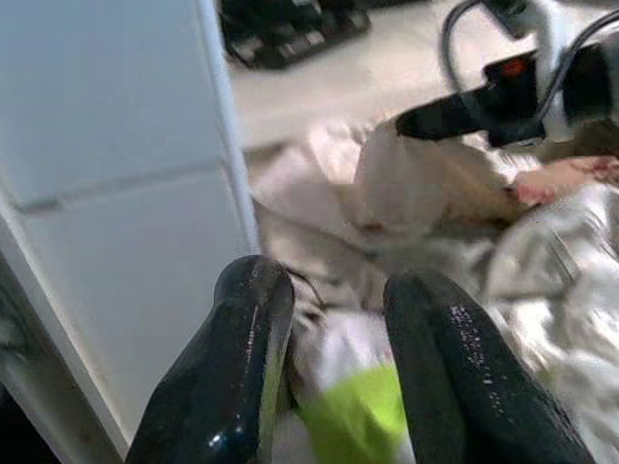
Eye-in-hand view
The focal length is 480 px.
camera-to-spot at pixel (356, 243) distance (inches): 17
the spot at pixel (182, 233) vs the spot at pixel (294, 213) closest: spot at pixel (182, 233)
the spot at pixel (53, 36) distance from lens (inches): 9
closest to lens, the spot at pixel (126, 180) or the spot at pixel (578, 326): spot at pixel (126, 180)
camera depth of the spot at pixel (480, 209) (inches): 16
